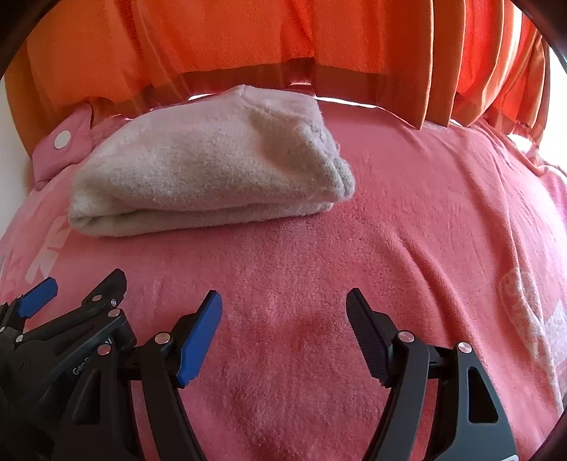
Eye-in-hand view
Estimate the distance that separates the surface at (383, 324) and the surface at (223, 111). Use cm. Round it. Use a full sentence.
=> The Euclidean distance from the surface at (383, 324) to the surface at (223, 111) measures 21cm.
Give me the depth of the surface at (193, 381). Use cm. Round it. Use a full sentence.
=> From where the picture was taken, the surface at (193, 381) is about 10cm away.
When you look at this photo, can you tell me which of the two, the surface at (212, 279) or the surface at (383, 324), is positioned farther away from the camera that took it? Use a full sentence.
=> Of the surface at (212, 279) and the surface at (383, 324), the more distant from the viewpoint is the surface at (212, 279).
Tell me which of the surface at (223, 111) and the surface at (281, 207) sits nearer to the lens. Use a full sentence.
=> Of the surface at (223, 111) and the surface at (281, 207), the camera is closer to the surface at (281, 207).
